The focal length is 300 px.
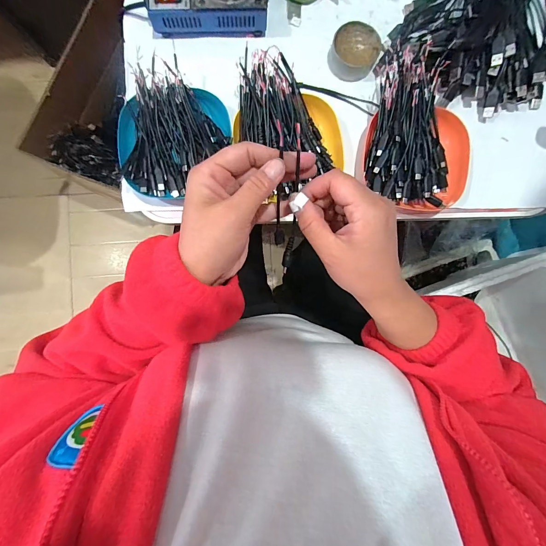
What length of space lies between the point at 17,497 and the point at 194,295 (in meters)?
0.149

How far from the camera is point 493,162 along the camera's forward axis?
0.432 meters

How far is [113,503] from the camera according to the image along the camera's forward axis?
6.30 inches

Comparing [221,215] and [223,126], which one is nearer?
[221,215]

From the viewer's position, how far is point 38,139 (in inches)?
26.72

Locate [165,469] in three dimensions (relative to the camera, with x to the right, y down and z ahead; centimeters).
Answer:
(-6.2, 11.4, 17.8)

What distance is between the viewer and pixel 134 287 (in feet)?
0.754

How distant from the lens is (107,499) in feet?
0.530

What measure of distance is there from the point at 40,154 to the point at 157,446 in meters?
0.771

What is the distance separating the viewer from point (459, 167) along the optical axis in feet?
1.315

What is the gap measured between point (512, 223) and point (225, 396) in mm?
842

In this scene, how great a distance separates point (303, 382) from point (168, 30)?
45.8 cm

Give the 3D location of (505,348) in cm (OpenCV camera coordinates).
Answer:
(56.9, 18.5, 74.7)

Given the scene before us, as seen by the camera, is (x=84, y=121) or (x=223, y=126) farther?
(x=84, y=121)

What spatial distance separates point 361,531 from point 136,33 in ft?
1.881

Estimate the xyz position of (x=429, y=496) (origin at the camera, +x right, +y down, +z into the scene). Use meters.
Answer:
(0.093, 0.133, 0.181)

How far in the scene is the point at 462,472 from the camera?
19.4 cm

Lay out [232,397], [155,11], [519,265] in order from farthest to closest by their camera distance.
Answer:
[519,265] > [155,11] > [232,397]

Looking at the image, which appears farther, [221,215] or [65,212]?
[65,212]

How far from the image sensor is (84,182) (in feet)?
2.914

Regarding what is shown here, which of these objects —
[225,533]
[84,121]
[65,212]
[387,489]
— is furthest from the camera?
[65,212]

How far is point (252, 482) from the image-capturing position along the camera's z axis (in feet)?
0.588

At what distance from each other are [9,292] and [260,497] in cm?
106.6
